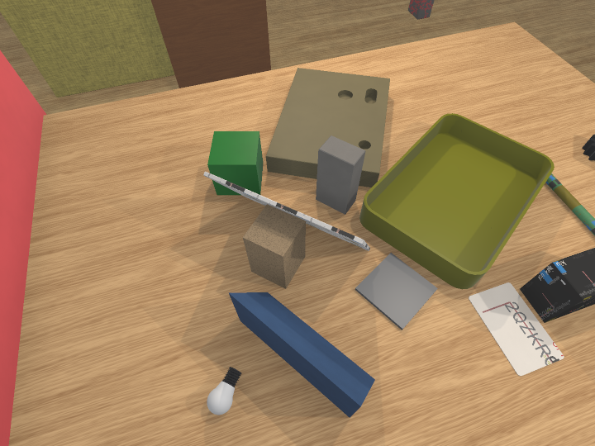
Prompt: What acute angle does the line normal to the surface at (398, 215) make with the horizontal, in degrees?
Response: 90

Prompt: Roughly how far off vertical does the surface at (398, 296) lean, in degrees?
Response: 90

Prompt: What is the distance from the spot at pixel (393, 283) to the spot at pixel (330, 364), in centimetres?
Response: 12.9

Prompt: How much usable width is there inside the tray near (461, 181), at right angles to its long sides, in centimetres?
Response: 14.7

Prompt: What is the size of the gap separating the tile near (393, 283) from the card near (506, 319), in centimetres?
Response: 3.4

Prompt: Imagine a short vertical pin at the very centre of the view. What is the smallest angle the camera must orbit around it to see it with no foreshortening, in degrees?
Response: 56

